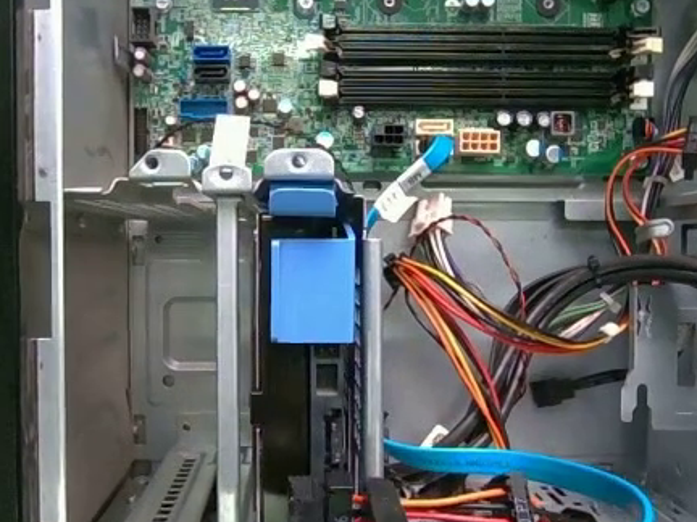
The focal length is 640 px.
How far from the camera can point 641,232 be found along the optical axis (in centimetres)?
28.9

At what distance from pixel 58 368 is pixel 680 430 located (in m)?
0.242

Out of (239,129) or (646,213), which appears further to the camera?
(646,213)

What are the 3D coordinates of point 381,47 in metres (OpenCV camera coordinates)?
(0.015, -0.097, 0.290)

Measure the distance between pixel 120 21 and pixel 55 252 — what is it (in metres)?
0.172

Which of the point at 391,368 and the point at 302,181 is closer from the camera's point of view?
the point at 302,181

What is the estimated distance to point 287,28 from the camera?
0.293 metres

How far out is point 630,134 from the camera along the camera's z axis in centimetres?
30.8

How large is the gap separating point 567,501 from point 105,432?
0.204 metres

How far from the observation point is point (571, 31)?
29.6 centimetres

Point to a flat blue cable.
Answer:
(512, 463)

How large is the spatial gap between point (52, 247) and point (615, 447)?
28.9 centimetres

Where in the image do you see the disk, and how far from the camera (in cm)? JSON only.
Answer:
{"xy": [313, 289], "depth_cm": 15.8}

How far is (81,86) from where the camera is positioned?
0.755ft

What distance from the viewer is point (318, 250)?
157mm

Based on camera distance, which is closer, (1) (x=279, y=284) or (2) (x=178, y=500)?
(1) (x=279, y=284)

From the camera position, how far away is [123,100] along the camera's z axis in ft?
0.923

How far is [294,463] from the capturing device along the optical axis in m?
0.162

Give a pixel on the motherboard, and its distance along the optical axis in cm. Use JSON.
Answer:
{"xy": [433, 12], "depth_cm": 29.8}

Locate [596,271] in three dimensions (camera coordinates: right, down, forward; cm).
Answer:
(10.1, 0.4, 26.8)
